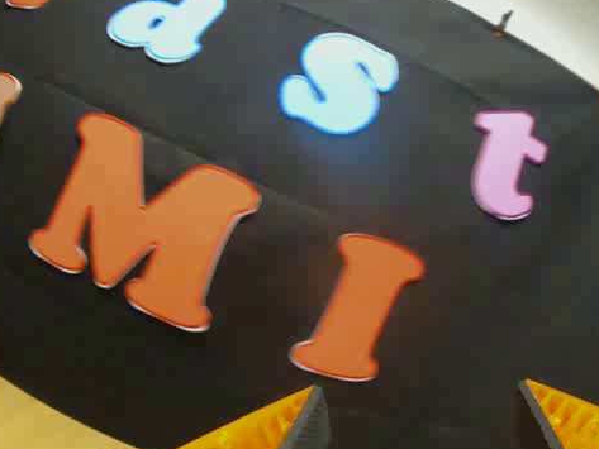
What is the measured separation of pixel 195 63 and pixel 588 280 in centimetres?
95.3

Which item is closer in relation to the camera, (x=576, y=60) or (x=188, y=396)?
(x=188, y=396)

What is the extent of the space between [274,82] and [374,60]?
222mm

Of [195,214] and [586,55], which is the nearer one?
[195,214]

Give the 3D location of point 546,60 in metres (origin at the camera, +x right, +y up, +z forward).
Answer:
(0.660, 0.531, 0.883)

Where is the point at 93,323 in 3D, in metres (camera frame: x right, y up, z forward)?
(-0.379, -0.194, 0.637)

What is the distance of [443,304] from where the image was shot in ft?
2.28

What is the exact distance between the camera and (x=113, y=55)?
68.4 cm

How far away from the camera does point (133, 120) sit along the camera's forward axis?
67.1 cm

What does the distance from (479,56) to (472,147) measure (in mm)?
304

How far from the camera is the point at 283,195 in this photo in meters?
0.68

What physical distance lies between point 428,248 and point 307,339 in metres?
0.29

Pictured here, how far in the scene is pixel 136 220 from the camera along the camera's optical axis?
648mm

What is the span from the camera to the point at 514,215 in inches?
28.61

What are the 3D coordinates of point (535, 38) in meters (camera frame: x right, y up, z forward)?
(0.753, 0.726, 1.056)

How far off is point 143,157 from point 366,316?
493 millimetres

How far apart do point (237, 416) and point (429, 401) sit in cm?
36.0

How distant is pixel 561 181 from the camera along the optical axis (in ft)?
2.50

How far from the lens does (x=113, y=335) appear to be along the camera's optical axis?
63.9cm

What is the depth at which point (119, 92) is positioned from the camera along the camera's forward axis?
67.6 cm

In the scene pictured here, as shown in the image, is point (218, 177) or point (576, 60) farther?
point (576, 60)
